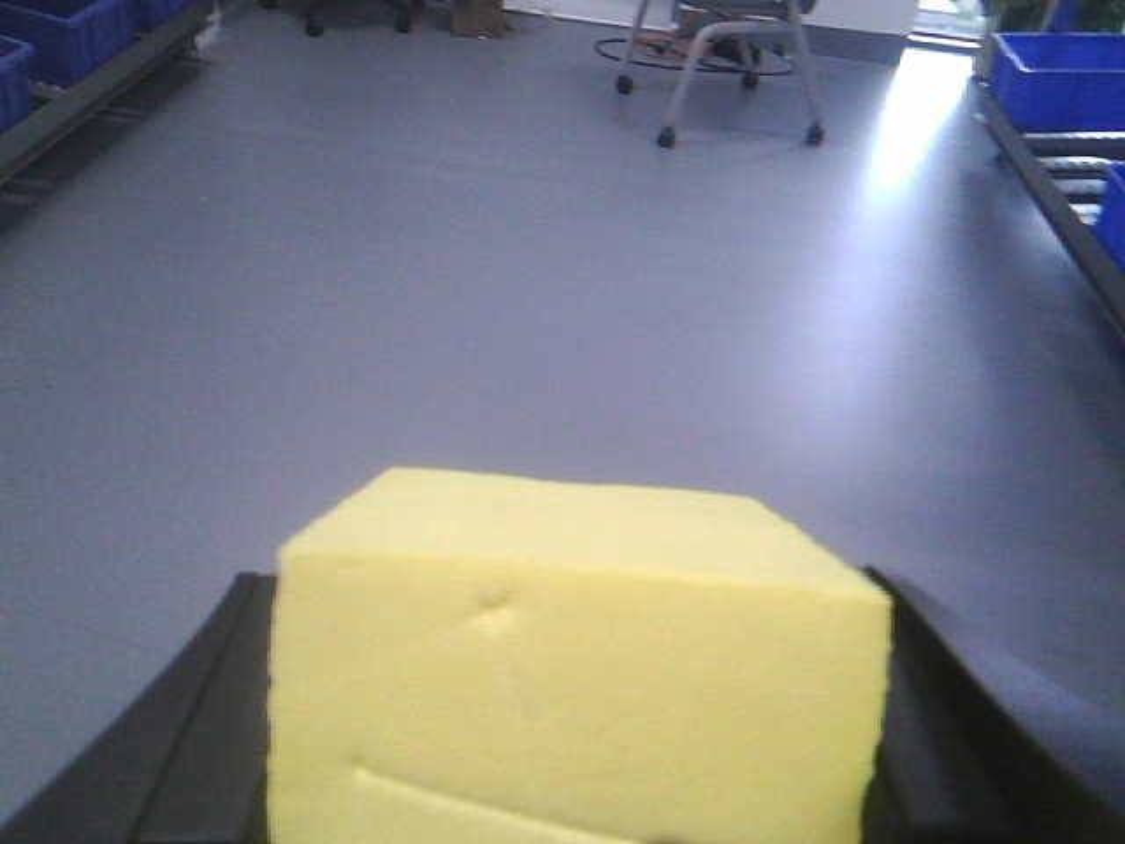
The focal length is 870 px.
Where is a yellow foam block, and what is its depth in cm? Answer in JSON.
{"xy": [517, 660], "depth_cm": 8.3}
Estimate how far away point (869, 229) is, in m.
2.34
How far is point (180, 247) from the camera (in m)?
2.03
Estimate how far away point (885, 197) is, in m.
2.51
